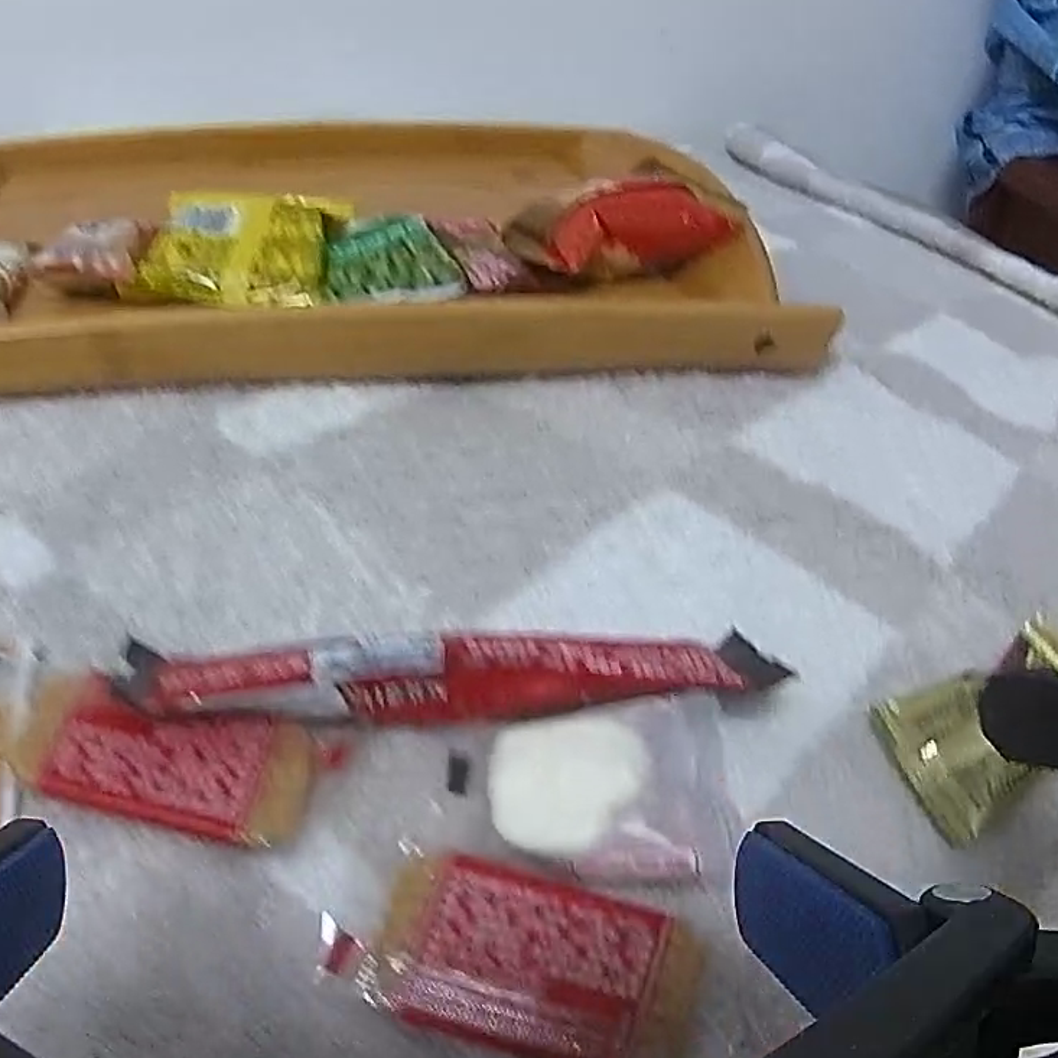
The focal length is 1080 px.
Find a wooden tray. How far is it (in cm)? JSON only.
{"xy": [300, 351], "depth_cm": 35.0}
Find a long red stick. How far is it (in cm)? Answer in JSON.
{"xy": [459, 671], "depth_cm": 23.8}
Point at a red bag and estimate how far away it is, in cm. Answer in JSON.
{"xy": [625, 227], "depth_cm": 40.0}
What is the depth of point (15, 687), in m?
0.244
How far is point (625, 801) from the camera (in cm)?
21.2
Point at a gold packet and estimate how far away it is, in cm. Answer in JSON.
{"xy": [949, 751], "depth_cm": 24.1}
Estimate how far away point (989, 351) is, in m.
0.430
